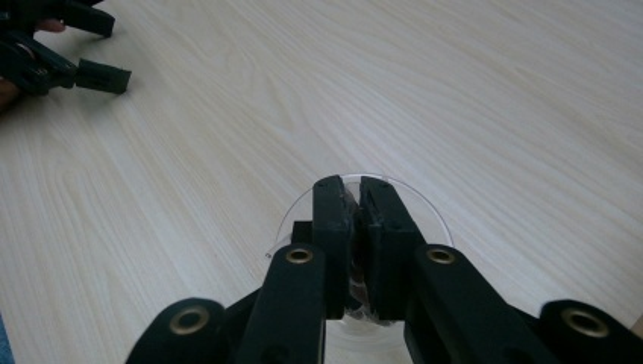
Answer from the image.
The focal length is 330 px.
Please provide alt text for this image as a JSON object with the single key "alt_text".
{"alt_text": "Black gripper jaws over a clear, round-rimmed object on a pale wood-grain surface, with part of another black gripper at the upper left."}
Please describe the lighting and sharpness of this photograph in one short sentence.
The lighting is soft and fairly even, and the image is slightly soft and grainy.
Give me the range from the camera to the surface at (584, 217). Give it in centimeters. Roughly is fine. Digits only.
23
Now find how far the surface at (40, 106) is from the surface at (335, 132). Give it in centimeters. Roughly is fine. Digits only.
28
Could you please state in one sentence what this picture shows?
The picture shows a black gripper with its jaws close together at a transparent object with a circular rim, above a light wood-grain surface, while part of a second black gripper is visible in the upper left corner.
